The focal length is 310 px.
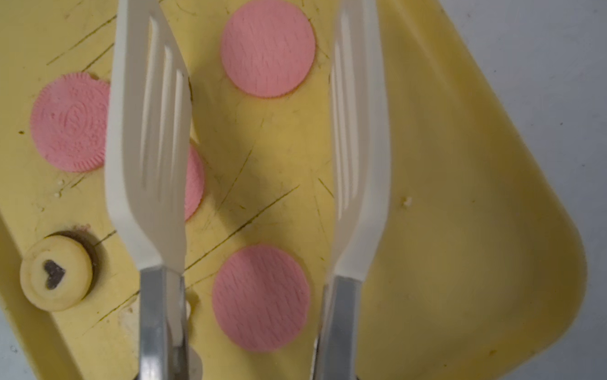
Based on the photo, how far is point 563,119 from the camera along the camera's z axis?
0.548ft

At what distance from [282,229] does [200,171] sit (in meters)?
0.044

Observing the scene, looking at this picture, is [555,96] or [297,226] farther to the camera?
[555,96]

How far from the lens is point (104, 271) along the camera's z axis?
0.123m

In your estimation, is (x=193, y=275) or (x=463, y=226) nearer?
(x=193, y=275)

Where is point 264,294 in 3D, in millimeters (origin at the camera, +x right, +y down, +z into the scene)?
(-18, 43, 132)

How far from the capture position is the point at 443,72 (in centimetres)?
15.5

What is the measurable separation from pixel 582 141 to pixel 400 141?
83mm

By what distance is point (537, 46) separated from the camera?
168mm

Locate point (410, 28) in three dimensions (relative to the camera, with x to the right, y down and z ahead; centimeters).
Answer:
(4.6, -6.8, 15.6)

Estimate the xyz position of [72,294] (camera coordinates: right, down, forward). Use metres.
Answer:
(-0.098, 0.042, 0.112)

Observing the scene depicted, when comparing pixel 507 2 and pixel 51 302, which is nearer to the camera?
pixel 51 302

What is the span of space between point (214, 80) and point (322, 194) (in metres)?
0.070

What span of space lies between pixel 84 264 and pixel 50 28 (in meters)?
0.105

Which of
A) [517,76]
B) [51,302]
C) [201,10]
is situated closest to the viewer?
[51,302]

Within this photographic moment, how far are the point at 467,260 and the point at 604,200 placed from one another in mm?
68

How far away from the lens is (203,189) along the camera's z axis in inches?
5.14

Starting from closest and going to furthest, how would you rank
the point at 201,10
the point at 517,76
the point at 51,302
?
the point at 51,302 < the point at 201,10 < the point at 517,76

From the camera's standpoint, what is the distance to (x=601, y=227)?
0.541 feet

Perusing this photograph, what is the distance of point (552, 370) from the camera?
0.510ft

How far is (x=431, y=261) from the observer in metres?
0.148

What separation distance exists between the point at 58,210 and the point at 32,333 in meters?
0.051

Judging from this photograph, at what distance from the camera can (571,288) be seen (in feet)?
0.482
